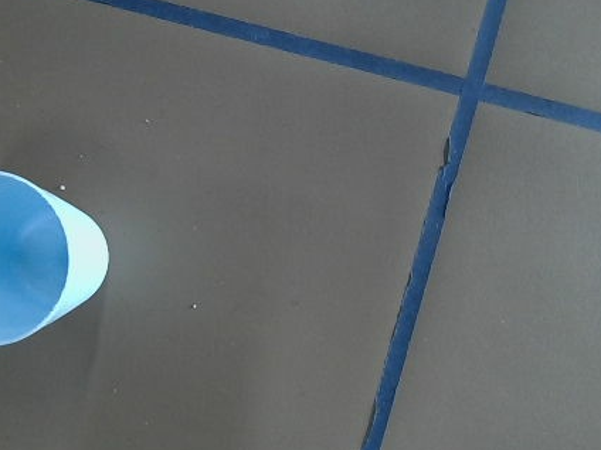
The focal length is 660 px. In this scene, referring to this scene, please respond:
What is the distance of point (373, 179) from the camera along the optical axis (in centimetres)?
36.0

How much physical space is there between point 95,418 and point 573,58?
0.327 metres

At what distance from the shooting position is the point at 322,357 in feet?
1.175

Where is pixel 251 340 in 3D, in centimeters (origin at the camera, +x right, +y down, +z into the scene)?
(-2.7, 6.4, 35.9)

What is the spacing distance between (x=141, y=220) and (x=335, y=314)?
0.120 metres

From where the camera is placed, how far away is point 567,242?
35.7 centimetres

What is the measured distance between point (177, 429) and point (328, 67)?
0.217 meters

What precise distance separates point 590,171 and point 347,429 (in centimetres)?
19.1

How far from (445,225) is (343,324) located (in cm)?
7.7

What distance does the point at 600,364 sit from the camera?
35.4 centimetres

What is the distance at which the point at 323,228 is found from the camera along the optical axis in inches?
14.18

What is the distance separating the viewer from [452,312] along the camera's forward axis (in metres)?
0.357

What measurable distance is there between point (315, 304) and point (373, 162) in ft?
0.277

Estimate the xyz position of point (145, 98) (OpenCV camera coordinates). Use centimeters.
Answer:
(-8.6, -7.0, 36.5)

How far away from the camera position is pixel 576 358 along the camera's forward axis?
1.164ft

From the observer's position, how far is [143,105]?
1.197 feet

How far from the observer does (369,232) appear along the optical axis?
360 mm

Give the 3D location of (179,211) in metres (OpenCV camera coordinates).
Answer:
(-0.067, -0.007, 0.363)
